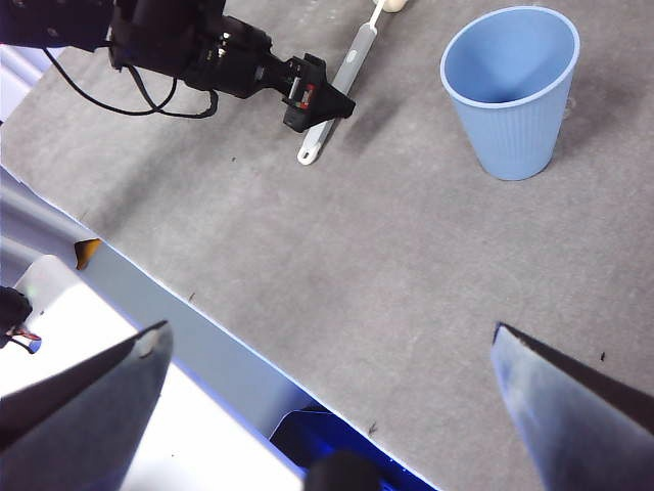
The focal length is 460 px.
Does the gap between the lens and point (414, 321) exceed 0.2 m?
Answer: yep
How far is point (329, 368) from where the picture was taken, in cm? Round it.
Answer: 37 cm
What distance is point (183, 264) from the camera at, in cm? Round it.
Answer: 47 cm
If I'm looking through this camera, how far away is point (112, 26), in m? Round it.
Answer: 0.32 m
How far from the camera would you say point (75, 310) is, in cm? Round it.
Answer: 51 cm
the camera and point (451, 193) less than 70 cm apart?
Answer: yep
